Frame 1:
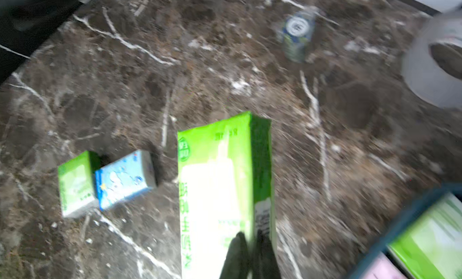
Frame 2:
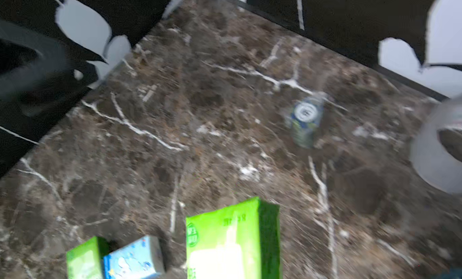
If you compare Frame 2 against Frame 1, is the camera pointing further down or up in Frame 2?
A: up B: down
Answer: A
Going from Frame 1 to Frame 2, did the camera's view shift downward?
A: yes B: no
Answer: B
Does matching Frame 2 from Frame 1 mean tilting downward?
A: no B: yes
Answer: A
